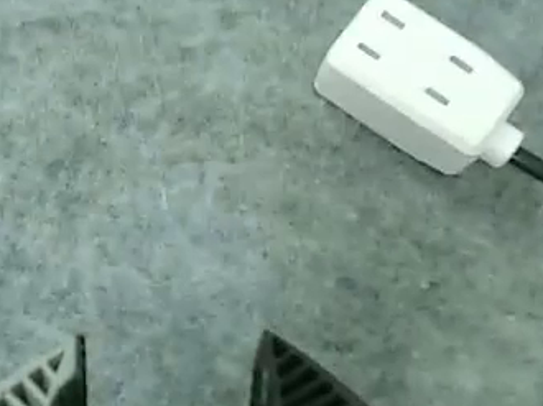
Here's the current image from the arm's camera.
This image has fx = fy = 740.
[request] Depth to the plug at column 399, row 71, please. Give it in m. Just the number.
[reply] 0.197
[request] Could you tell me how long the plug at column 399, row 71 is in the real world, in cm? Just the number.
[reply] 5.6
